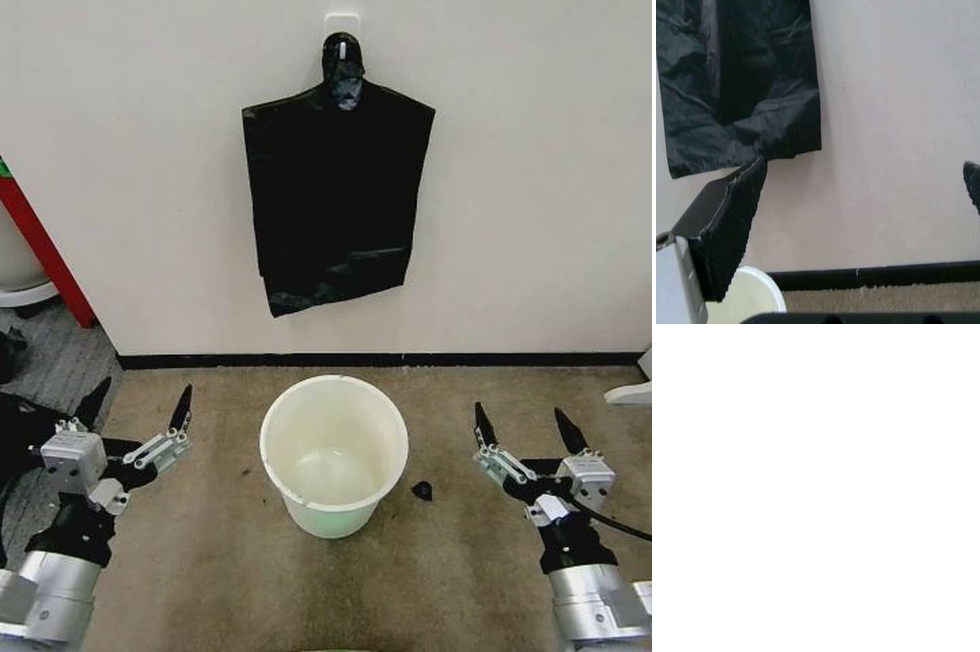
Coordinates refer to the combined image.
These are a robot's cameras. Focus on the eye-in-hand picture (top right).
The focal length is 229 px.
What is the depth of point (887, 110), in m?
0.530
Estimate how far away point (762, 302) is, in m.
0.378
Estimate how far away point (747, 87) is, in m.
0.456
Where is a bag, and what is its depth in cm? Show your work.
Pixel: (738, 74)
Edges: (659, 85), (815, 68)
Size in the image = √((815 - 659)² + (85 - 68)²) = 157 px
Real size ≈ 29.1 cm
Depth = focal length × real size / size in the image = 229 × 29.1 / 157 = 42.4 cm
